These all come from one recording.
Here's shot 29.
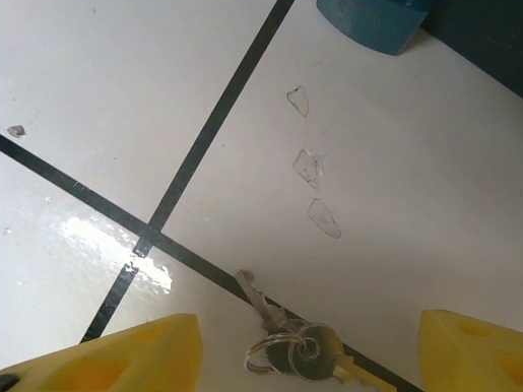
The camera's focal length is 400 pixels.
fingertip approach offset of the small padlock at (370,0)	21 mm
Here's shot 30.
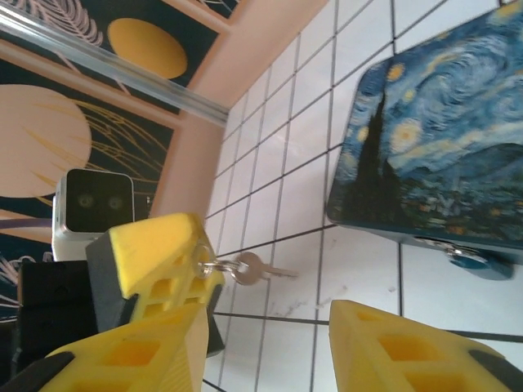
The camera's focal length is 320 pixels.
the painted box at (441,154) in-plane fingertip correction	right by 96 mm, up by 16 mm
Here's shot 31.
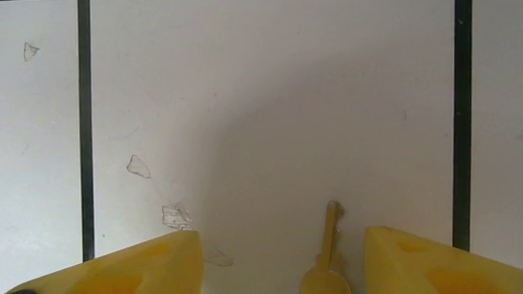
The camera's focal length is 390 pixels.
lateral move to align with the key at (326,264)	right by 11 mm
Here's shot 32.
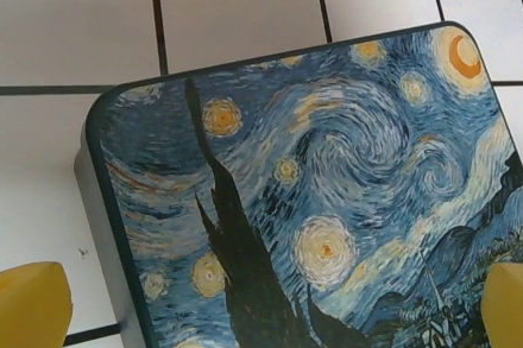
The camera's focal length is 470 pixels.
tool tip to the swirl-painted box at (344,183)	74 mm
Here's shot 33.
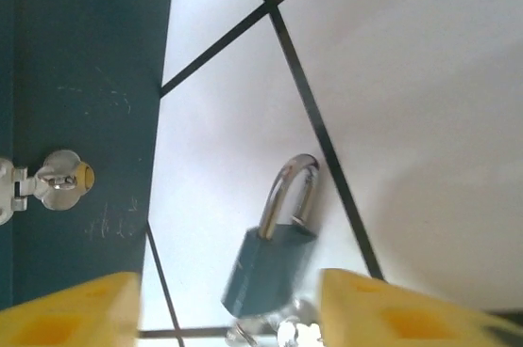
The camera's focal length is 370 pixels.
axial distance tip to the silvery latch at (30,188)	40 mm
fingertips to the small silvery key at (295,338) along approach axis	14 mm
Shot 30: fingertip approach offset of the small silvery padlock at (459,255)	83 mm
